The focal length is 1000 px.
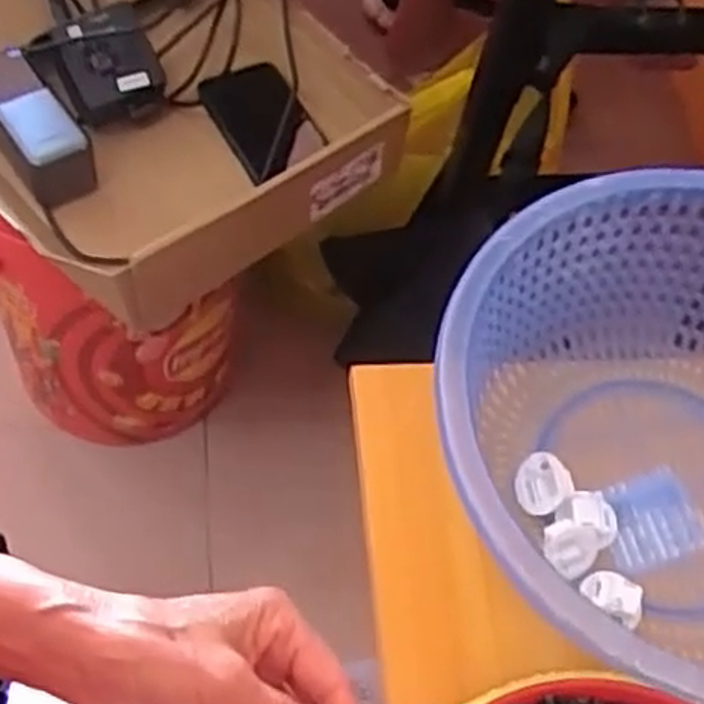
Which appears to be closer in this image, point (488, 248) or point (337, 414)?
point (488, 248)

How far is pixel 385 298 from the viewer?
3.498ft

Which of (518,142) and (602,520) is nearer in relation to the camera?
(602,520)

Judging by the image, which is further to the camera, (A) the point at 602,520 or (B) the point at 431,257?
(B) the point at 431,257

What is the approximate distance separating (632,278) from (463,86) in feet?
1.478

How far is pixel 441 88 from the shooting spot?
0.983 metres

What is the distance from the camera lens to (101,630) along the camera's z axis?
0.368 metres

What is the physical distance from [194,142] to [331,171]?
0.155 meters

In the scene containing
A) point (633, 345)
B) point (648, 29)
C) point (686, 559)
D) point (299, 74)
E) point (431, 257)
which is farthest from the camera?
point (431, 257)

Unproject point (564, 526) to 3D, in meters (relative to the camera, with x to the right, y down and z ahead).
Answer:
(0.110, 0.091, 0.520)

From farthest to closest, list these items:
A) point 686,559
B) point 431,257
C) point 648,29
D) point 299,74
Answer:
point 431,257, point 299,74, point 648,29, point 686,559

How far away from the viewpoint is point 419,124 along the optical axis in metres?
1.016

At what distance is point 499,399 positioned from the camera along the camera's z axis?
0.575 m

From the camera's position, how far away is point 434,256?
3.299 ft

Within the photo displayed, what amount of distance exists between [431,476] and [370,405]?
0.053m

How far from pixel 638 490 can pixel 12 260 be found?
0.519 metres

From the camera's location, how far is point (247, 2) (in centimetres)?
86.2

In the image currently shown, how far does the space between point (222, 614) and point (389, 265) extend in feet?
2.213

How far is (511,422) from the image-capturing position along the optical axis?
58.0 cm

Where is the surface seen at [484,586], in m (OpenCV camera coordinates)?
(0.075, 0.134, 0.567)

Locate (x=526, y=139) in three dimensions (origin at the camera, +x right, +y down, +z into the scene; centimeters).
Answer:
(14.2, -17.3, 82.5)

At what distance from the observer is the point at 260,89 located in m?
0.885

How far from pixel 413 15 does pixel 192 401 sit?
2.217 ft
